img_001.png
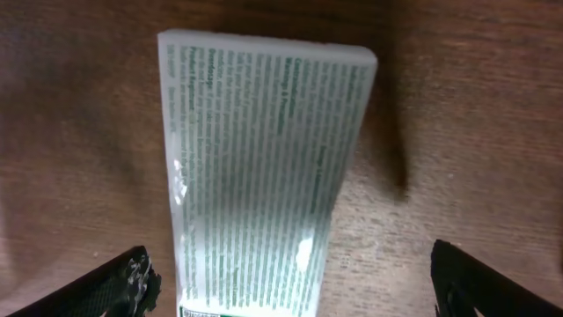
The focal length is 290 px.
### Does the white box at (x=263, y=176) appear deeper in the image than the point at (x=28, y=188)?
No

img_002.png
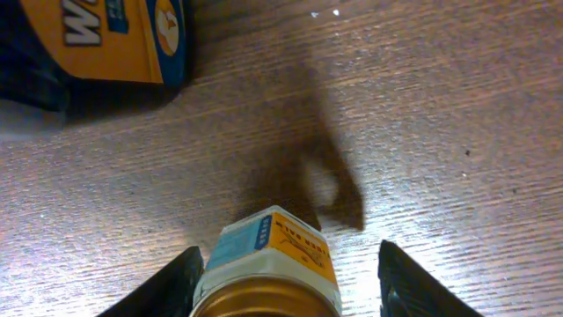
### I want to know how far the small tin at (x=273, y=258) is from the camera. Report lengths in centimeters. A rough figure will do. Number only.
7

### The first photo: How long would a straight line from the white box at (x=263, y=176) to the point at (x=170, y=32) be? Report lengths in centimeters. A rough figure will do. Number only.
4

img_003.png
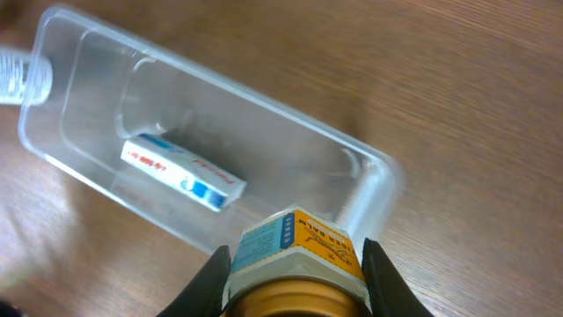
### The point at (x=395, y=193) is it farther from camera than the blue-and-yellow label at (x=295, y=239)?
Yes

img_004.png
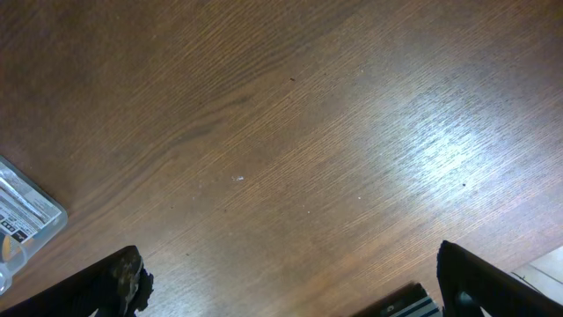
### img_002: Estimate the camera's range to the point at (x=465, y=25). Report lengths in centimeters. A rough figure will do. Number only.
9

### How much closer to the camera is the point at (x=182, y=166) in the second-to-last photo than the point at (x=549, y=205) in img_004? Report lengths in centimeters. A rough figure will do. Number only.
4

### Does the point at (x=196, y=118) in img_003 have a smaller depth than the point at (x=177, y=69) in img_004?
No

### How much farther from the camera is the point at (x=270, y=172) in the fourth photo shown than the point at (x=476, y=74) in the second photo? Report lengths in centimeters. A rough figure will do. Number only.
21

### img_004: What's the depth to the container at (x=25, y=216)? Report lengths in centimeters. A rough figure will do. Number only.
27

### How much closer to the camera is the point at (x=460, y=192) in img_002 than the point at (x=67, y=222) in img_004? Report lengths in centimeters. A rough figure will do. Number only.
22

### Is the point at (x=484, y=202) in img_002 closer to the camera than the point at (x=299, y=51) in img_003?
Yes

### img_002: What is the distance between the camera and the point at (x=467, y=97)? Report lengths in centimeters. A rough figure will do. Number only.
10

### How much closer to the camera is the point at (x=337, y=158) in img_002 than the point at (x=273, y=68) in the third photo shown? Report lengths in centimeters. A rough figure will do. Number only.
20

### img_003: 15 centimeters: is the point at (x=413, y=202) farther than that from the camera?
Yes

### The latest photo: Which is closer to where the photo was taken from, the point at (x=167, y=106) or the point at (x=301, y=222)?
point at (x=167, y=106)

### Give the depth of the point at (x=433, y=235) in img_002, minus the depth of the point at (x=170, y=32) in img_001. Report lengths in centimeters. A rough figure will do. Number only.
4

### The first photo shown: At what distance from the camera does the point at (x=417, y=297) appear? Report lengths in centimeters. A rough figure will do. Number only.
13

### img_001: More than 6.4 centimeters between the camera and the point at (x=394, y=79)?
Yes

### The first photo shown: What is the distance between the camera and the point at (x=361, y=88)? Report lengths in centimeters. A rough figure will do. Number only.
7

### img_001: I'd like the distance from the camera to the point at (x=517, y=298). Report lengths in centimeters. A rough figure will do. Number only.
6

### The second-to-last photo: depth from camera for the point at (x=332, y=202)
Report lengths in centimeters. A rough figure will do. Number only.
31

